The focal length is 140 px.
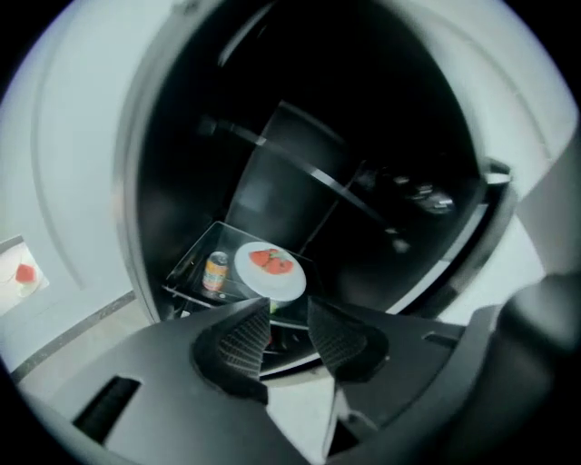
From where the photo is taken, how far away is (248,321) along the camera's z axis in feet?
0.21

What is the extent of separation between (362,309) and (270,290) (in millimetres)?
194

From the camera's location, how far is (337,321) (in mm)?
65

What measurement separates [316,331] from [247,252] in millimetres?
225

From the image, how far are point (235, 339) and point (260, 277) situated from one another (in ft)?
0.67

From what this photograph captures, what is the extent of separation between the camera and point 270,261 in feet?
0.92

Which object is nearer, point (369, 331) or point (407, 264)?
point (369, 331)

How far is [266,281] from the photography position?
24.7cm

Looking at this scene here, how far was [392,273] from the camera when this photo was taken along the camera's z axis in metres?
0.19

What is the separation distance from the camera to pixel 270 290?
23.3 cm

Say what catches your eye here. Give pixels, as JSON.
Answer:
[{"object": "can", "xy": [215, 272]}]

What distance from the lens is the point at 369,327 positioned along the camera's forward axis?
1.92 inches

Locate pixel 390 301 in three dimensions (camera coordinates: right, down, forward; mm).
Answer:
(159, 111, 176)

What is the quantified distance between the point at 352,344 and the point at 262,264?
23.8 centimetres

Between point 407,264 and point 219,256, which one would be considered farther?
point 219,256

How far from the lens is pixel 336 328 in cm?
6.5

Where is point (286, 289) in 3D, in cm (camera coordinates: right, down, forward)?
(-0.8, 10.9, 25.0)
